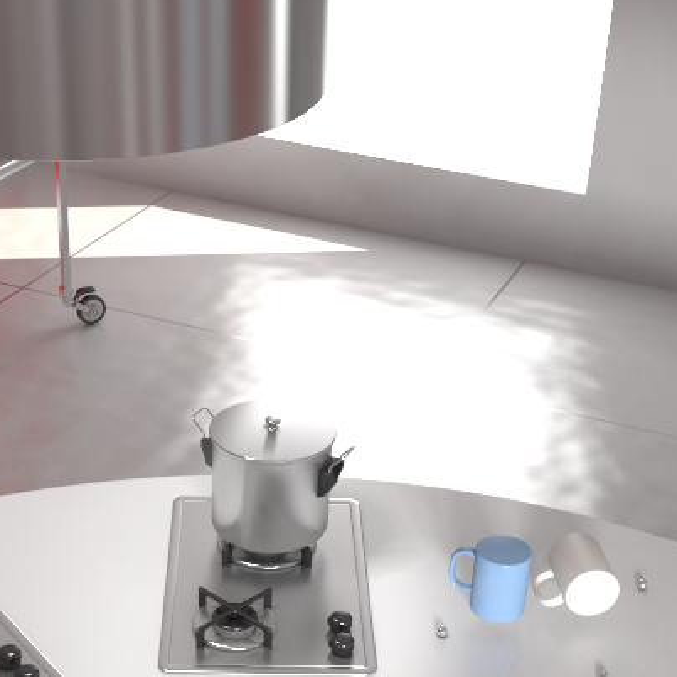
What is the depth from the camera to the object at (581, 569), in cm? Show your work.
Edges: (533, 583), (619, 583)
Physical span across the line of sight: about 12.5 cm
Apparent span = 619 - 533 = 86 px
Focal length: about 1490 px
Depth = focal length * physical span / apparent span = 1490 * 12.5 / 86 = 216.6 cm
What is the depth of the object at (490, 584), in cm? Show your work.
Edges: (493, 534), (493, 622)
Physical span across the line of sight: about 12.6 cm
Apparent span = 622 - 534 = 88 px
Depth = focal length * physical span / apparent span = 1490 * 12.6 / 88 = 213.3 cm
